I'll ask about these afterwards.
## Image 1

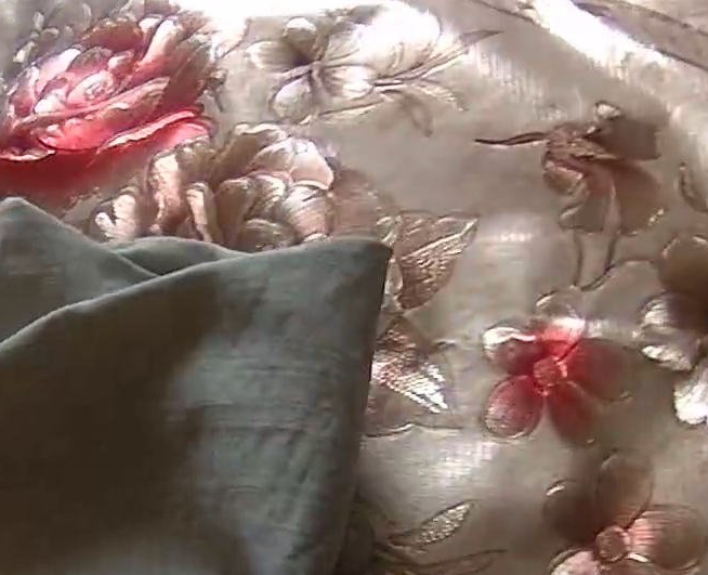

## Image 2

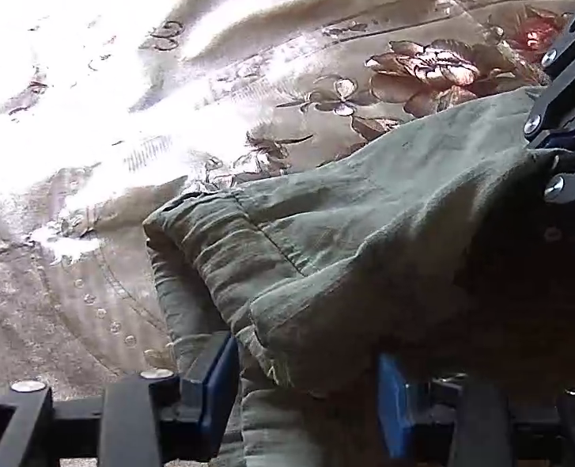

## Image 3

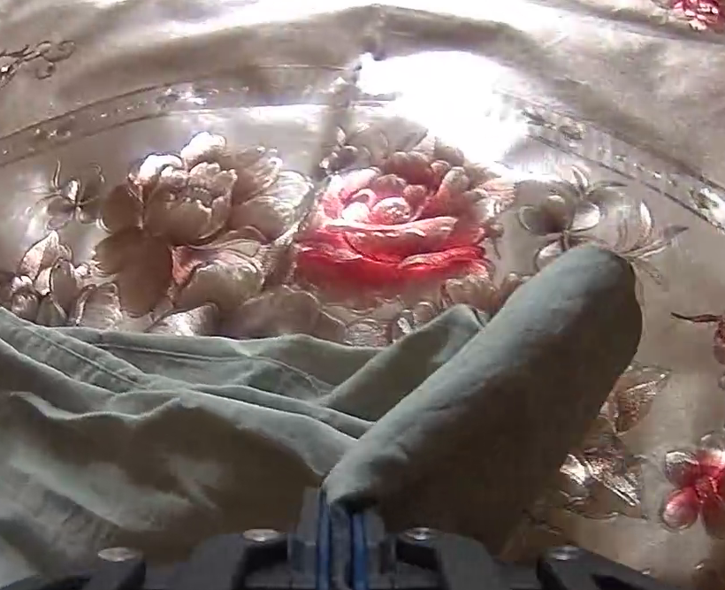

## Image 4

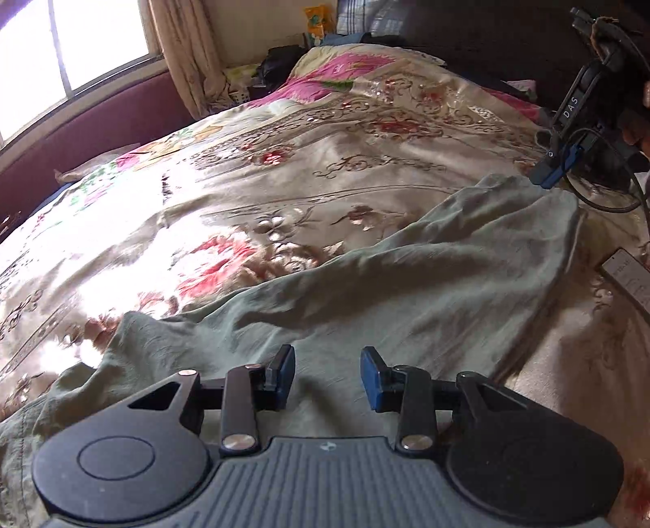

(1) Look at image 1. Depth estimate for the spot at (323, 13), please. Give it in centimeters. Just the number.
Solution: 27.8
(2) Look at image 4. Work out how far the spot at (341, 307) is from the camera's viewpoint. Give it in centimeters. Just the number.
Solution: 22.6
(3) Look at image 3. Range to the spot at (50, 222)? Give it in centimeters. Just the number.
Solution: 35.8
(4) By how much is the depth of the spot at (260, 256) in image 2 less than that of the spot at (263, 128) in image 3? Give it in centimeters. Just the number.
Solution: 14.6
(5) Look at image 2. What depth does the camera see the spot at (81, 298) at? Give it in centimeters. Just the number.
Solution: 27.5
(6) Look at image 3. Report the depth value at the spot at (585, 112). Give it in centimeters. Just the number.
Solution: 33.9
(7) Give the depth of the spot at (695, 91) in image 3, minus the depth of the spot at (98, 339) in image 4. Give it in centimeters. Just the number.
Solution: 10.0
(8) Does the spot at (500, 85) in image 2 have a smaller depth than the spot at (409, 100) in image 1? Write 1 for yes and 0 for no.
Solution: 0
